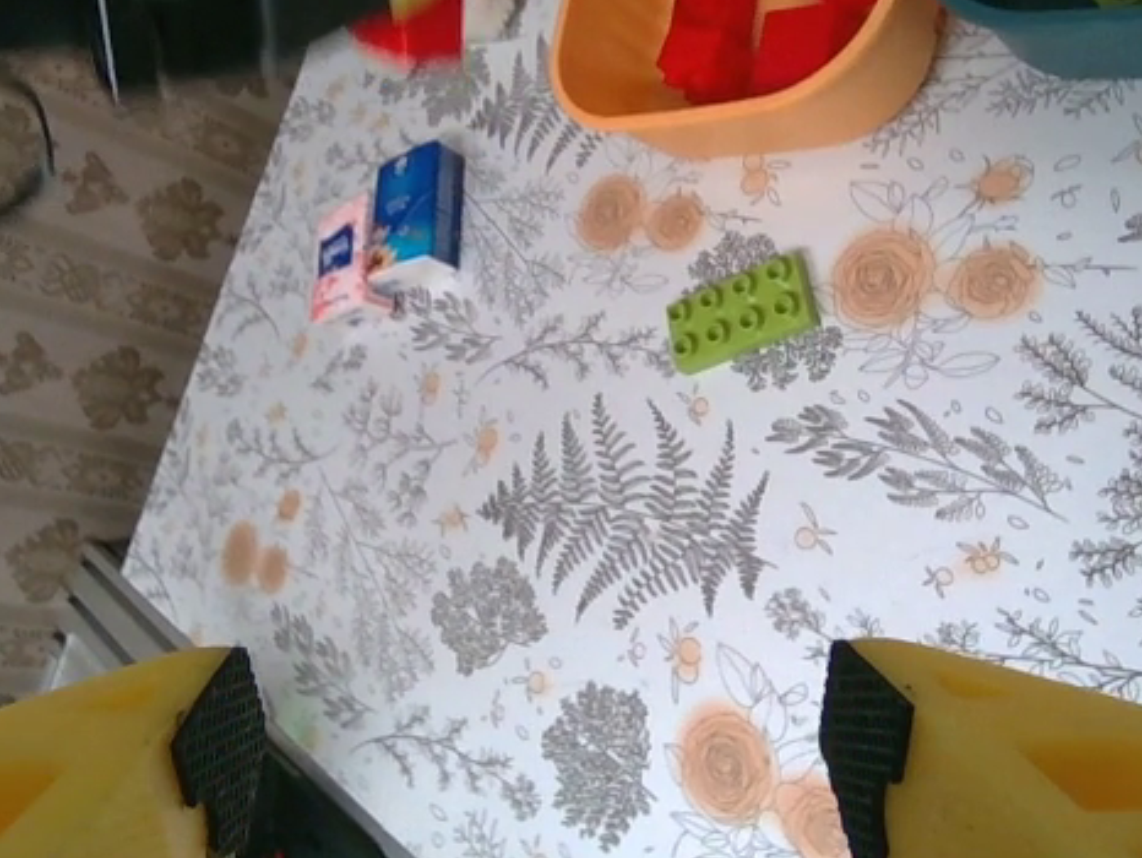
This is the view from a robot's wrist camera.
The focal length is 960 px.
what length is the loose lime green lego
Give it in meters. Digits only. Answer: 0.065
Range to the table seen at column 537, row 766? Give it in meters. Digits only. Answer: 0.413
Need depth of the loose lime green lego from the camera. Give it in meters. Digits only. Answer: 0.393
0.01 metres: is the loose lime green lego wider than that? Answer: Yes.
